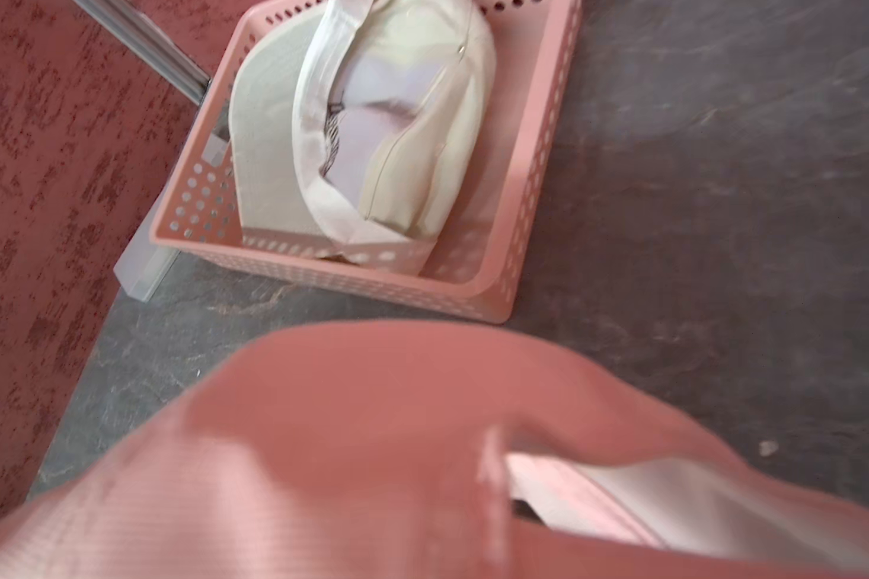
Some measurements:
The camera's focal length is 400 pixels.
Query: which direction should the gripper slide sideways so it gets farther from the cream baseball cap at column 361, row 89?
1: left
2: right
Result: 2
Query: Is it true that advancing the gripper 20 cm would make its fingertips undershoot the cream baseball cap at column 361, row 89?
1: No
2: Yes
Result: 2
